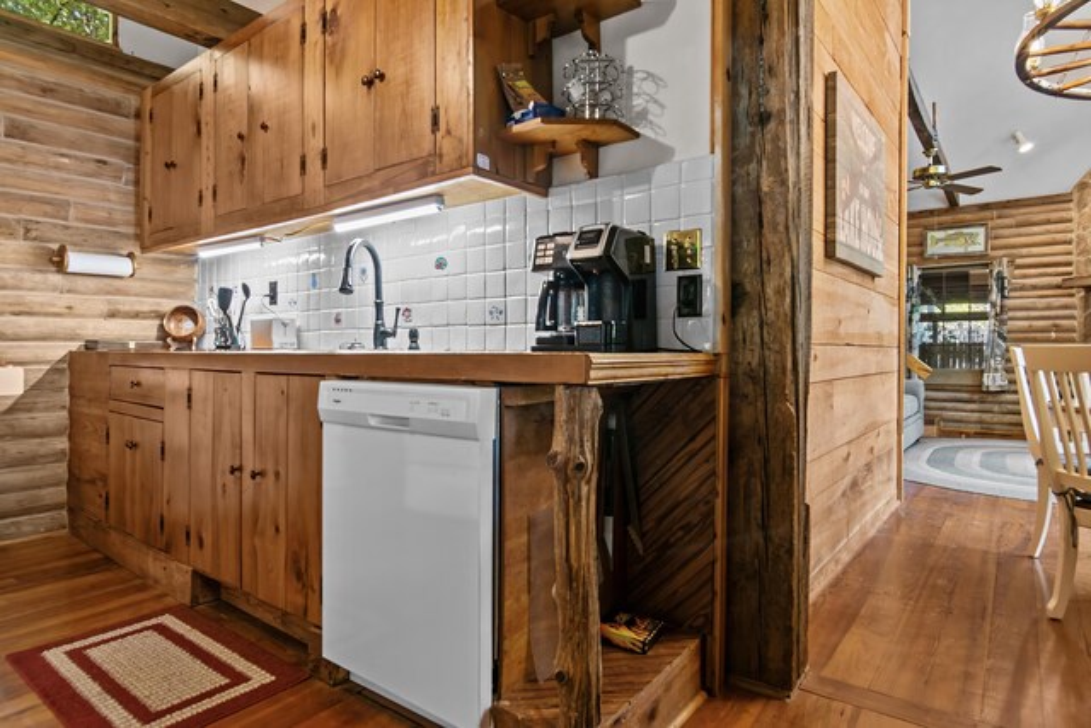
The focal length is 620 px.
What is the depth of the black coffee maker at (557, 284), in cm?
189.5
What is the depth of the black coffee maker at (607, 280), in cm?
172.1
